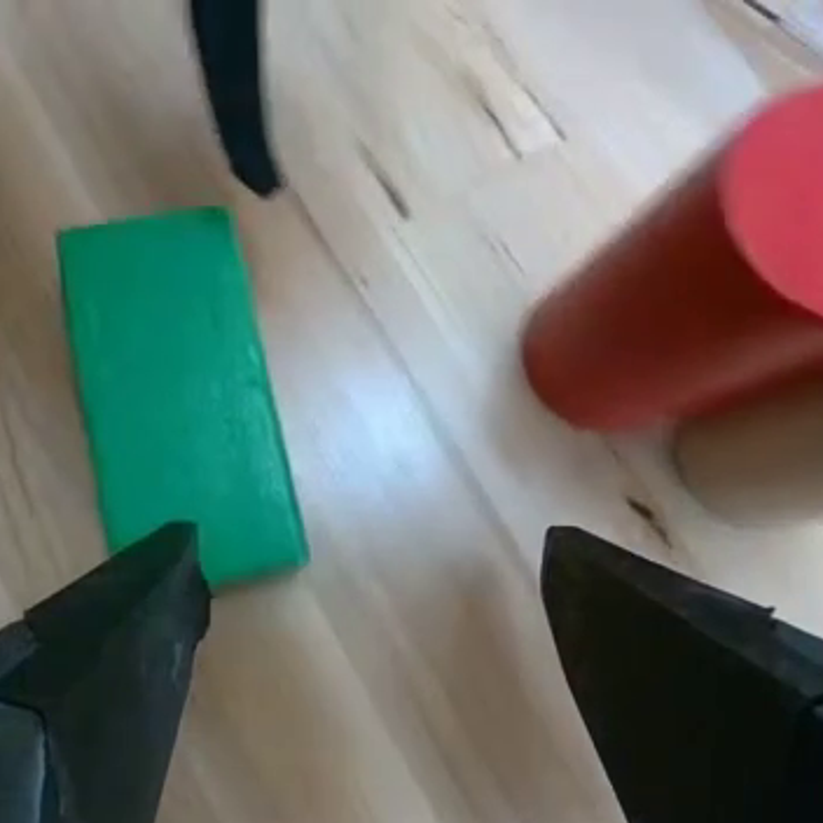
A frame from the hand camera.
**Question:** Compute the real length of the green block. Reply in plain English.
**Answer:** The maximum extent of the green block is roughly 6.2 cm.

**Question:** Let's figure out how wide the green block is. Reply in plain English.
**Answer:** Edge to edge, the green block spans 2.9 cm.

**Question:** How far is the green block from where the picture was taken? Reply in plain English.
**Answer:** The green block appears at a camera distance of 12.2 cm.

